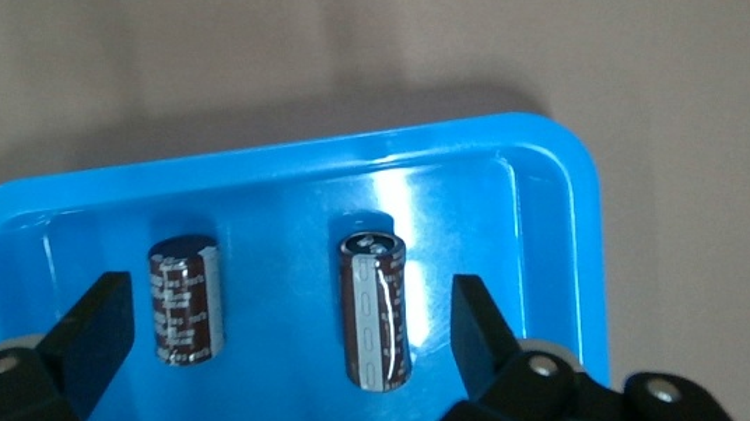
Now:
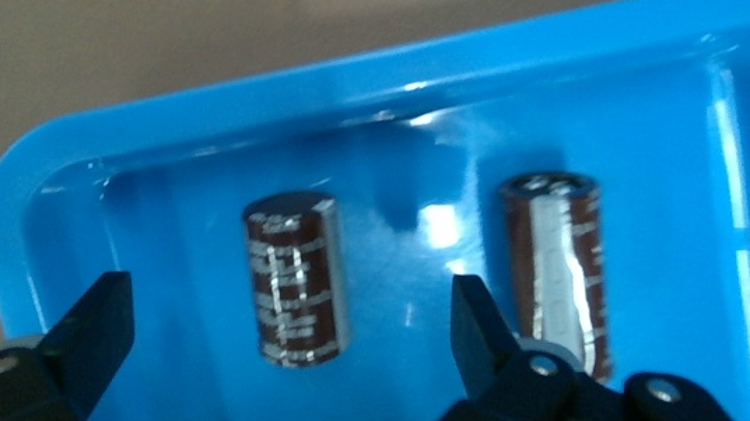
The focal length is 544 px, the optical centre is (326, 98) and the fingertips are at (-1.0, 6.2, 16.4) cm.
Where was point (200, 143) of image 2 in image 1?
[120, 202]
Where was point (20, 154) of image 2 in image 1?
out of view
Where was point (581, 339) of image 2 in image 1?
[383, 355]
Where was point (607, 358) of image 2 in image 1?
[401, 369]
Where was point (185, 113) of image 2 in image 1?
[106, 186]
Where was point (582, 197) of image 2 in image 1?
[389, 257]
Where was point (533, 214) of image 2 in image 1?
[354, 267]
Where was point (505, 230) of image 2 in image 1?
[339, 274]
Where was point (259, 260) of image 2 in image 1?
[156, 288]
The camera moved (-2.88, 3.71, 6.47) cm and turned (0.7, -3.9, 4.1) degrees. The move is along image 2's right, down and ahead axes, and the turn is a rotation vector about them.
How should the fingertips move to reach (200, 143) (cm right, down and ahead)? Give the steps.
Same point in image 1: (120, 202)
Lens distortion: small
With the camera's turn undone = (120, 202) rotated by (-0.7, 3.9, -4.1) degrees = (169, 219)
Shift in y = 219 - 143 = 76 px
Pixels from centre = 219 - 98 = 121 px
Depth = (focal length × move down - pixels from centre × move ahead) / shift = (544 × 3.71 - 121 × 6.47) / 76 = (2018.24 - 782.87) / 76 = 1235.37 / 76 = 16.3 cm
Right of the camera = (x - centre x) × depth / focal length = (200 - 326) × 16.3 / 544 = -3.8 cm
Down from the camera = (y - centre y) × depth / focal length = (143 - 98) × 16.3 / 544 = 1.3 cm
Offset = (right, down, depth) - fingertips = (-3.8, 1.3, 16.3) - (-1.0, 6.2, 16.4) = (-2.8, -4.9, -0.1) cm
Would closing now pinch that exact spot? no
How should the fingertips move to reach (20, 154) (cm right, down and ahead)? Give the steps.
Same point in image 1: out of view, so can't triangulate
Depth ≈ 15.1 cm
Right of the camera = (x - centre x) × depth / focal length = (20 - 326) × 15.1 / 544 = -8.5 cm
Down from the camera = (y - centre y) × depth / focal length = (154 - 98) × 15.1 / 544 = 1.6 cm
Offset = (right, down, depth) - fingertips = (-8.5, 1.6, 15.1) - (-1.0, 6.2, 16.4) = (-7.5, -4.6, -1.3) cm
Would closing now pinch that exact spot? no
